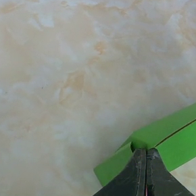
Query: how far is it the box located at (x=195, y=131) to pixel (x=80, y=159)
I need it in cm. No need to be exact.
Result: About 10 centimeters
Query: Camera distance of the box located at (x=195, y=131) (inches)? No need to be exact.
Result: About 6 inches
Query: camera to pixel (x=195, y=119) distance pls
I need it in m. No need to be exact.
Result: About 0.16 meters
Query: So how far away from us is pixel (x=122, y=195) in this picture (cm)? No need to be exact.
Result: About 8 centimeters
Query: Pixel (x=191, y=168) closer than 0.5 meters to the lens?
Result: Yes
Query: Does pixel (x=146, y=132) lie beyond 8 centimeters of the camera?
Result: Yes
